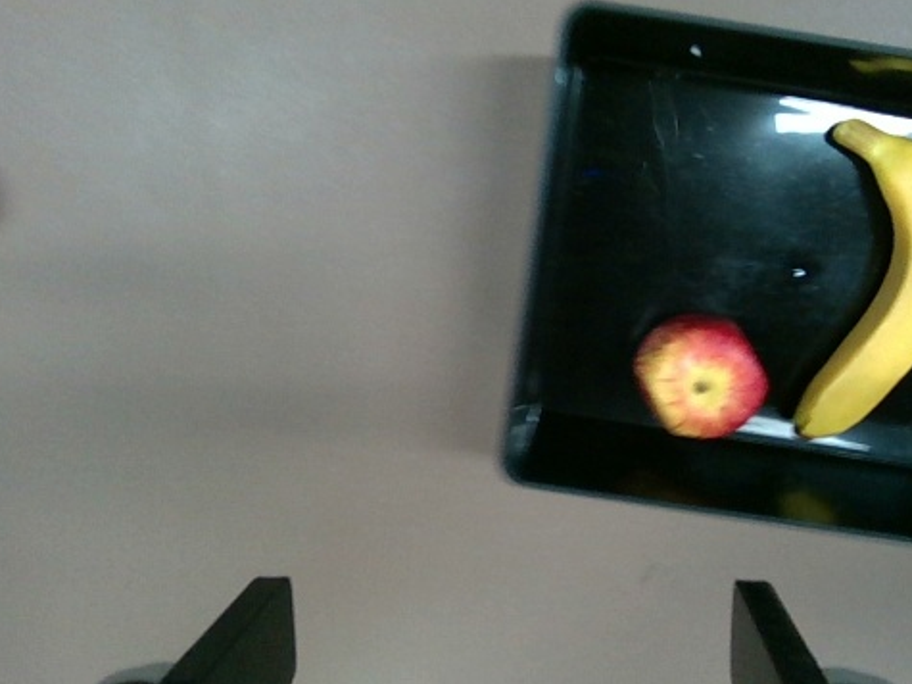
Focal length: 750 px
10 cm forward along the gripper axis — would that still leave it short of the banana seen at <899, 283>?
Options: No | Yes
Yes
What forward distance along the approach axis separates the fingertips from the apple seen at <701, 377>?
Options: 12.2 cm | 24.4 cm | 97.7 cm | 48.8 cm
24.4 cm
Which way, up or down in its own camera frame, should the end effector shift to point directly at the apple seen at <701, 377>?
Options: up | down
up
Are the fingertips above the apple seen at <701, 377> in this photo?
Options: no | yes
no
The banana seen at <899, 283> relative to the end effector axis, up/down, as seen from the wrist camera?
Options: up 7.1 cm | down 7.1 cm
up 7.1 cm
